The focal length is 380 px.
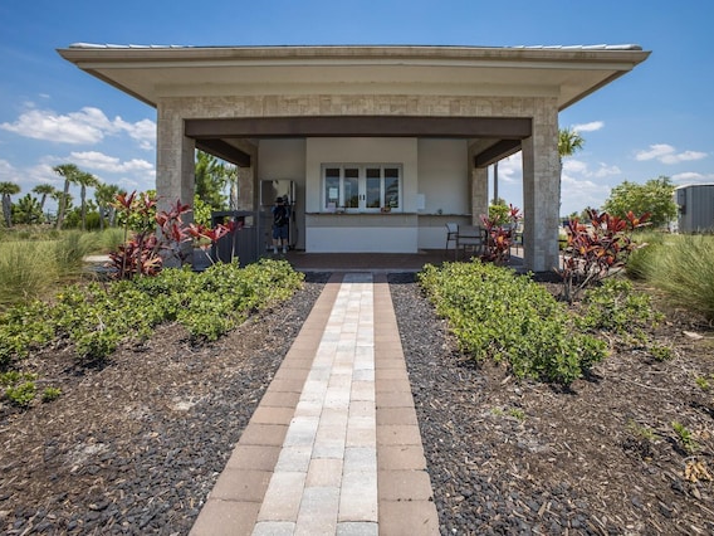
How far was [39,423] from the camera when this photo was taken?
2.25 metres

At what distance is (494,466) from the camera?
69.9 inches

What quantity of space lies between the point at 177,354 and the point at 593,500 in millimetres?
2963

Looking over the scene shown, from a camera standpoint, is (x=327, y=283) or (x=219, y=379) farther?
(x=327, y=283)

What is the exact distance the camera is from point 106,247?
990 centimetres

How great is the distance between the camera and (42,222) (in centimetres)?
3133

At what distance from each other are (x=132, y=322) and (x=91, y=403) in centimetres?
131

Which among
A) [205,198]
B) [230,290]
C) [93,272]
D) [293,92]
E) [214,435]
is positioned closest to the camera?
[214,435]

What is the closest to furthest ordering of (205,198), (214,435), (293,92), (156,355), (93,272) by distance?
1. (214,435)
2. (156,355)
3. (93,272)
4. (293,92)
5. (205,198)

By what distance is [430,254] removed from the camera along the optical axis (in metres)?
10.7

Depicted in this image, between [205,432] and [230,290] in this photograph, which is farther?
[230,290]

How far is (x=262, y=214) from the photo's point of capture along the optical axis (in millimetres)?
7576

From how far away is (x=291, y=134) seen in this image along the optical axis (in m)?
7.84

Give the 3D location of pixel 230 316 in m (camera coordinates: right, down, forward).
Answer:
(-1.29, 0.50, 3.96)

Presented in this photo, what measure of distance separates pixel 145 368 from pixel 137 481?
4.51ft

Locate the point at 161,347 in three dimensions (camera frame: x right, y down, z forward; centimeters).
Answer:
(-166, 68, 331)

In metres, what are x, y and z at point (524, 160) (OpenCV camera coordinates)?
(3.54, -2.26, 7.86)

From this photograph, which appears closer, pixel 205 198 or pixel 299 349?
pixel 299 349

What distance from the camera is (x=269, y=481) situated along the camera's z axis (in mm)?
1701

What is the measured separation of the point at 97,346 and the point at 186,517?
6.62 ft

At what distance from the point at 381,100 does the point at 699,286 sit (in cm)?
596

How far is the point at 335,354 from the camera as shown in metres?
3.26

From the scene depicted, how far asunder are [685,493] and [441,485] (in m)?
1.07
